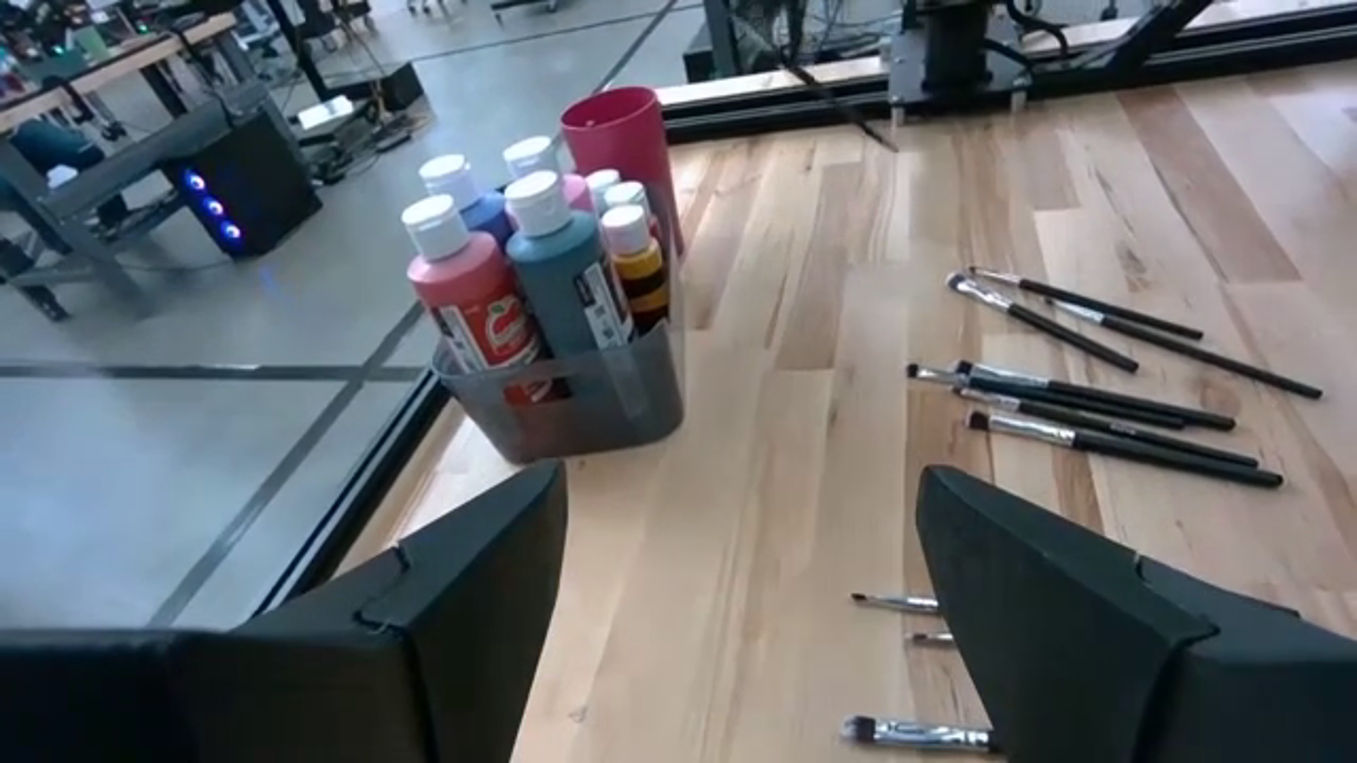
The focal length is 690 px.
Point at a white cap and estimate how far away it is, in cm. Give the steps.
Pixel: (431, 219)
Edge pixels: (421, 199), (449, 254)
Size in pixels = √((449 − 421)² + (254 − 199)²) = 62 px
Actual size ≈ 3.2 cm
Depth = focal length × actual size / size in pixels = 690 × 3.2 / 62 = 35.6 cm
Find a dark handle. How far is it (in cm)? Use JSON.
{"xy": [1033, 318], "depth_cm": 41.9}
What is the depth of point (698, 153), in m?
0.733
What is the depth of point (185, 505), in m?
1.880
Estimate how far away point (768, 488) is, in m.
0.376
